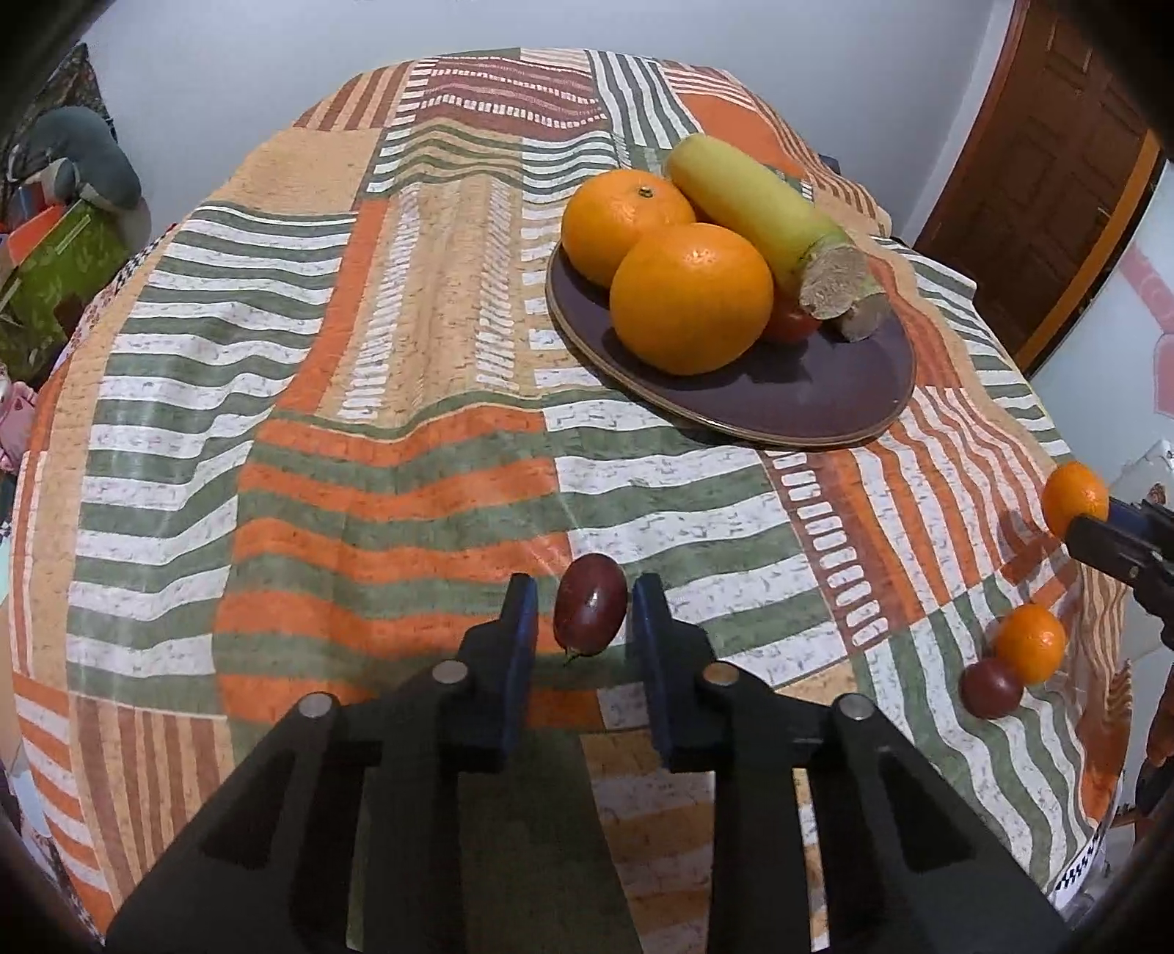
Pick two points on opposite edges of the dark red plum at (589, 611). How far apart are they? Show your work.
Real span ≈ 2.8 cm
Opposite edges: (581, 656), (601, 554)
Apparent span = √((601 - 581)² + (656 - 554)²) = 104 px
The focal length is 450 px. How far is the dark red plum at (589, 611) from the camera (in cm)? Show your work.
Distance from the camera = focal length · real span / apparent span = 450 · 2.8 / 104 = 12.1 cm
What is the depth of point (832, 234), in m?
0.129
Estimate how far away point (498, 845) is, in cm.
7.6
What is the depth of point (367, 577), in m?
0.120
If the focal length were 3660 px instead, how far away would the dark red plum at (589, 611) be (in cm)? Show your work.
Distance from the camera = focal length · real span / apparent span = 3660 · 2.8 / 104 = 98.5 cm
